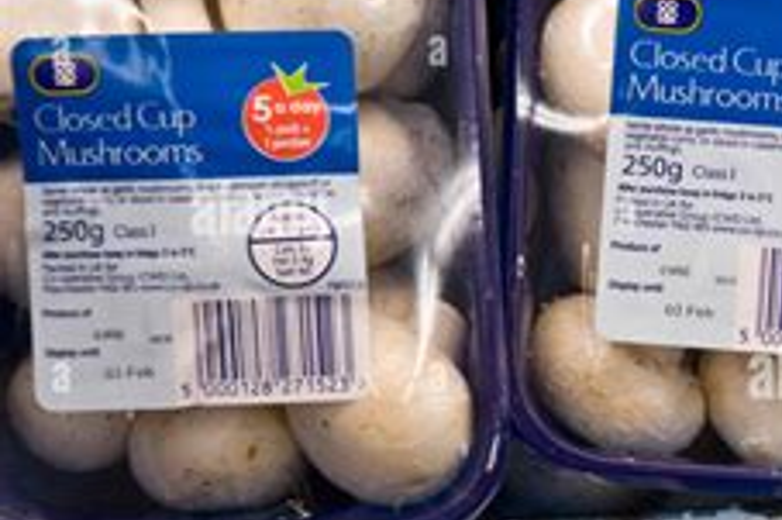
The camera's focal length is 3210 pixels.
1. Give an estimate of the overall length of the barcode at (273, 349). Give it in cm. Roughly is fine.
3
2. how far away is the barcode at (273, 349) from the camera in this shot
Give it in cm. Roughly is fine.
58
